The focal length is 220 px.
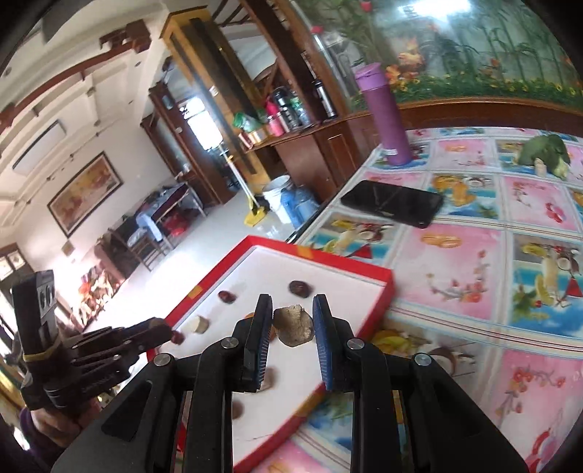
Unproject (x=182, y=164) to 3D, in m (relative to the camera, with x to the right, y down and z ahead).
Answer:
(-2.178, -1.586, 3.963)

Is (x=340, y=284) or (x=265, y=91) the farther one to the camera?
(x=265, y=91)

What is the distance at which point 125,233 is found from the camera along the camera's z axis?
353.8cm

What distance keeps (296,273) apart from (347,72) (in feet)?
4.648

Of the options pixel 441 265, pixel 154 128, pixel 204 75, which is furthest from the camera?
pixel 154 128

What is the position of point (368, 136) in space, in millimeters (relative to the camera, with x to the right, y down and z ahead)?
(503, -678, 1250)

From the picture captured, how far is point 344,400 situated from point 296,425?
0.046 m

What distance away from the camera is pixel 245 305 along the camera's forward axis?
0.934 ft

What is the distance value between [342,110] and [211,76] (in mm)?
1295

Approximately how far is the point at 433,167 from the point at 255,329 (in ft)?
1.429

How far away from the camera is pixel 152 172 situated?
4.128 metres

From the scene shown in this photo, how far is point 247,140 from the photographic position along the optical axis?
186.8 centimetres

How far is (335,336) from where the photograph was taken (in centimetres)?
8.5

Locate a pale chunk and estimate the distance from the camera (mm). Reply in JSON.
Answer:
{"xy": [293, 325], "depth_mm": 117}

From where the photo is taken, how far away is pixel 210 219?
3.401 meters

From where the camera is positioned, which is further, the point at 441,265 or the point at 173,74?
the point at 173,74

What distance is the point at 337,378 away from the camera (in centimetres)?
6.6

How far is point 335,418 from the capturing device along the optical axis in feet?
0.460
